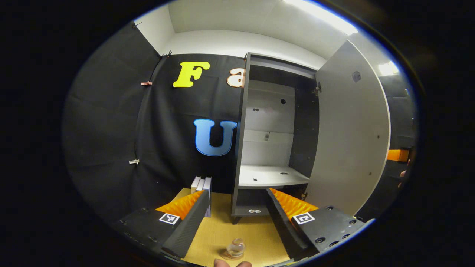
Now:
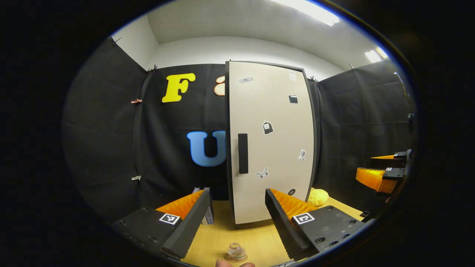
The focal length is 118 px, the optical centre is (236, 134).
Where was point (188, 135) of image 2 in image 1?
[195, 121]
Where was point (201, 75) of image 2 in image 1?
[216, 65]
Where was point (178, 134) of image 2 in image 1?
[185, 120]
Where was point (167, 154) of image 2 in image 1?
[170, 139]
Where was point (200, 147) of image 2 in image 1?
[205, 136]
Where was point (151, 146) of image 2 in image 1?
[155, 130]
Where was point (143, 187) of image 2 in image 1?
[140, 172]
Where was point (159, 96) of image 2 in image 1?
[170, 80]
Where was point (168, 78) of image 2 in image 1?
[182, 64]
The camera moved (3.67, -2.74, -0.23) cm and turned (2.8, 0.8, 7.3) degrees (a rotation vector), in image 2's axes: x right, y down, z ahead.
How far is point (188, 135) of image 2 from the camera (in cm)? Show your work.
Same point in image 1: (195, 121)
Lens distortion: small
Without the rotation = (195, 121) rotated by (-2.8, -0.8, -7.3) degrees = (192, 132)
Parallax in x = 192 - 188 = 4 px, too small to triangulate
Depth ≈ 84.4 cm
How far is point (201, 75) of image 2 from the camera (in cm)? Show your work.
Same point in image 1: (216, 65)
Lens distortion: too large to triangulate
Depth ≈ 90.2 cm
